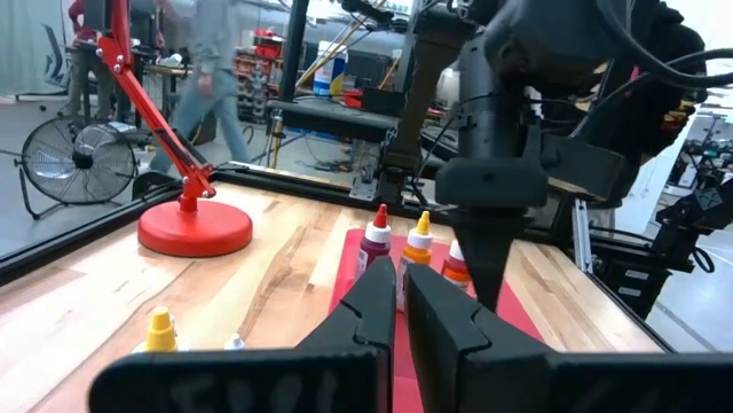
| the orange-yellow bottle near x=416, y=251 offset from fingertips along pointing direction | 11 in |
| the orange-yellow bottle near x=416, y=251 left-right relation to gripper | Right |
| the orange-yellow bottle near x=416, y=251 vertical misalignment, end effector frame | Down by 5 in |
